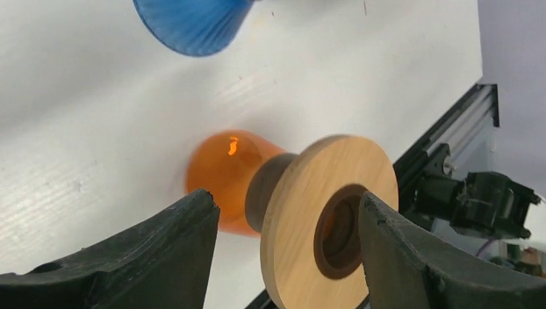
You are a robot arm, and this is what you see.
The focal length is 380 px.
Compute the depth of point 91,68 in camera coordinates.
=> 26.2 cm
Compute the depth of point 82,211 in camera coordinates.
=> 27.2 cm
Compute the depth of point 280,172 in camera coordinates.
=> 25.5 cm
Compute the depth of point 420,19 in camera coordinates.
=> 50.8 cm
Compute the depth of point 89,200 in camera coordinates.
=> 27.5 cm
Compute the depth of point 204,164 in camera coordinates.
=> 32.7 cm
